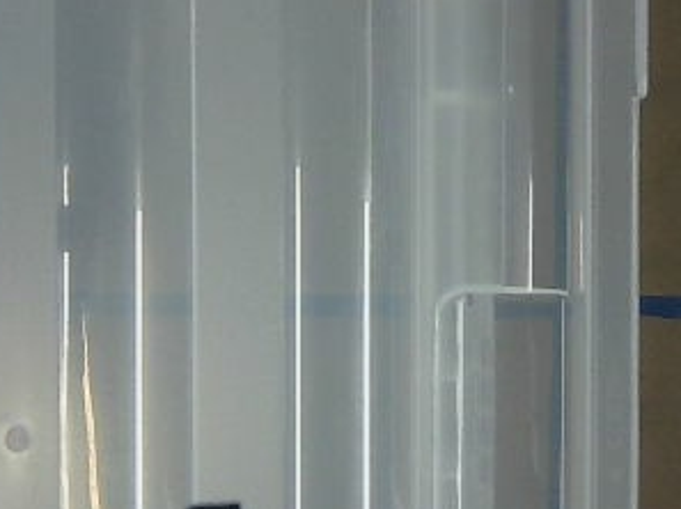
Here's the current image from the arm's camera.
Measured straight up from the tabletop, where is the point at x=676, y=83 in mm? 0
